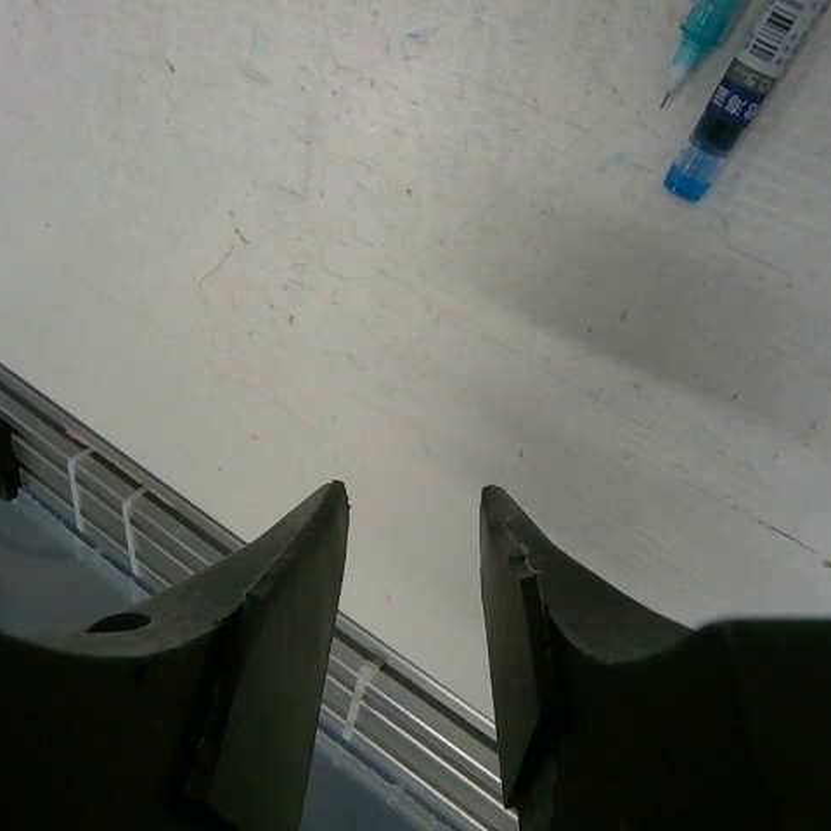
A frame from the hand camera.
lateral correction for the blue pen at column 783, row 25 ... right
